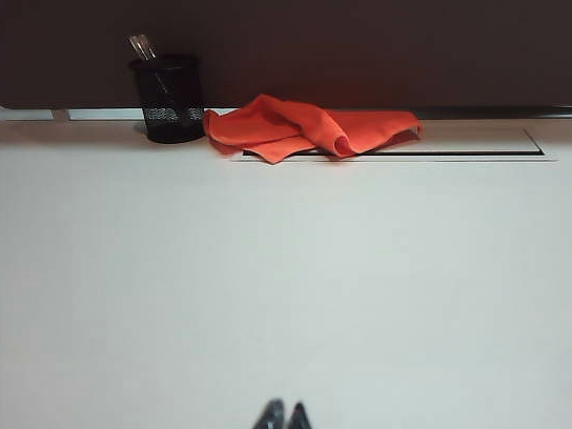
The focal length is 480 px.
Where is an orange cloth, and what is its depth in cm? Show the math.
Pixel: (272, 127)
Edge pixels: (202, 121), (384, 143)
Apparent size = sqrt((384 - 202)**2 + (143 - 121)**2) = 183 px
Physical size ~ 26.5 cm
Distance = focal length * physical size / apparent size = 480 * 26.5 / 183 = 69.5 cm
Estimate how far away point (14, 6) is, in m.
0.658
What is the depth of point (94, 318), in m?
0.362
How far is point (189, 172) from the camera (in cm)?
58.8
